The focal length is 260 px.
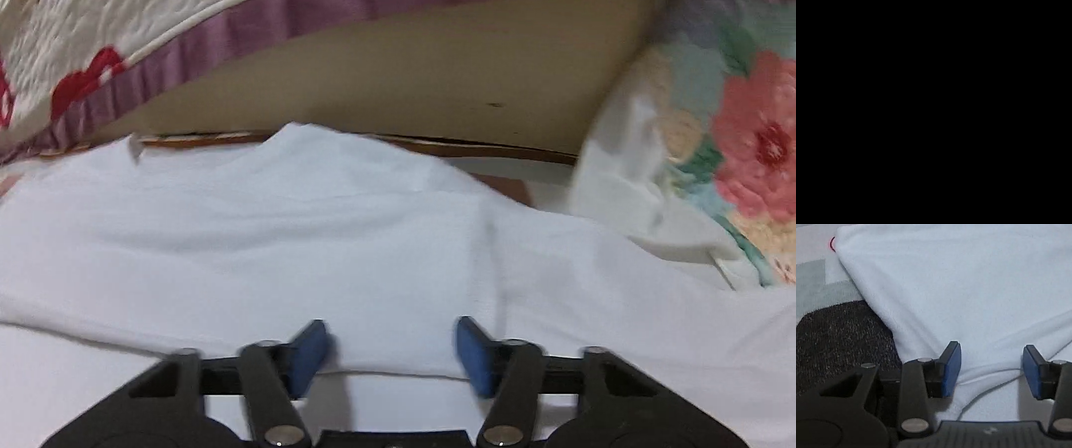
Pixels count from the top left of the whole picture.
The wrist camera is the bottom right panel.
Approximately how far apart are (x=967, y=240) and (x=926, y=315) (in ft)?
0.315

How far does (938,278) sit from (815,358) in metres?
0.111

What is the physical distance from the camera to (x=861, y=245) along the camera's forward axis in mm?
208

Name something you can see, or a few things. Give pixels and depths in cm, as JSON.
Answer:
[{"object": "white T-shirt", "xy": [997, 271], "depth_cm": 21.0}]

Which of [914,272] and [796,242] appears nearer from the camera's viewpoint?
[914,272]

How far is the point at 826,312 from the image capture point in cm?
18.5

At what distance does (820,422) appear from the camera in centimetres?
6.7

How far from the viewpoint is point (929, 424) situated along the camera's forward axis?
0.069 m

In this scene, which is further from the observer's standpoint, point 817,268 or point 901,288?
point 817,268

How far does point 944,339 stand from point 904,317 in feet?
0.100

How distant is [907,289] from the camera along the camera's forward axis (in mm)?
185

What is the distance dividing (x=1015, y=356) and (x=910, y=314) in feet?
0.246

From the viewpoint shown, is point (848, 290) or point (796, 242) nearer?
point (848, 290)

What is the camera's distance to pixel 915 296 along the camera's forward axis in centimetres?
18.2

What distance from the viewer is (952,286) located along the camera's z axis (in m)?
0.197

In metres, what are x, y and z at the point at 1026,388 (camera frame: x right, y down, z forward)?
(0.059, 0.036, 0.159)

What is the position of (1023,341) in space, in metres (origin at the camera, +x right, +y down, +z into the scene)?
(0.061, 0.005, 0.170)

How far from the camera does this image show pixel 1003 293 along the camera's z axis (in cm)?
19.9
